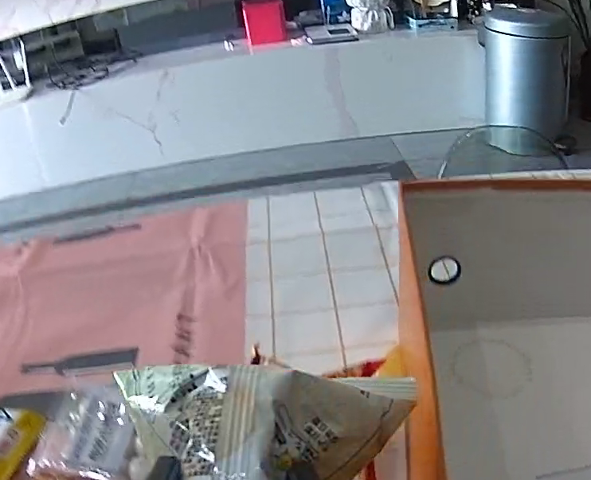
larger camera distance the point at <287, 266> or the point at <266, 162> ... the point at <266, 162>
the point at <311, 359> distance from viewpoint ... 0.422 m
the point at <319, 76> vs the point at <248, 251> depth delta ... 1.207 m
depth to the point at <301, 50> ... 1.720 m
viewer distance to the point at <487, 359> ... 0.398 m
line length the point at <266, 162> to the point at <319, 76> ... 0.312 m
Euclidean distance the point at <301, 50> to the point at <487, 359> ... 1.476 m
